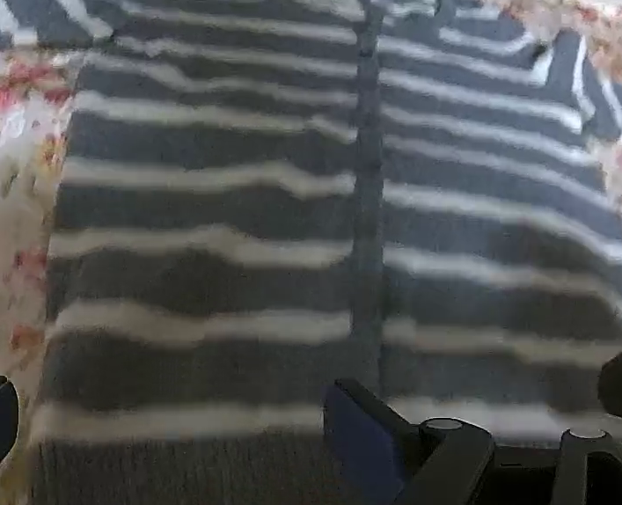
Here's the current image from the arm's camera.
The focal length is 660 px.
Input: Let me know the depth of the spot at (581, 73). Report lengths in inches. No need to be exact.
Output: Around 19 in.
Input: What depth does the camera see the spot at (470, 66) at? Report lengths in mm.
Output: Somewhere near 434 mm.
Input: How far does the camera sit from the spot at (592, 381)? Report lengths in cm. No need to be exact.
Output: I'd say 28 cm.
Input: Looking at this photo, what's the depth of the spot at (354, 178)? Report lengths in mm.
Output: 307 mm, roughly.
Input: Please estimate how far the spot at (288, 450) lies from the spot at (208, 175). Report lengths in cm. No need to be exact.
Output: About 13 cm apart.
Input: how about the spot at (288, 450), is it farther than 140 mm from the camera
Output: yes
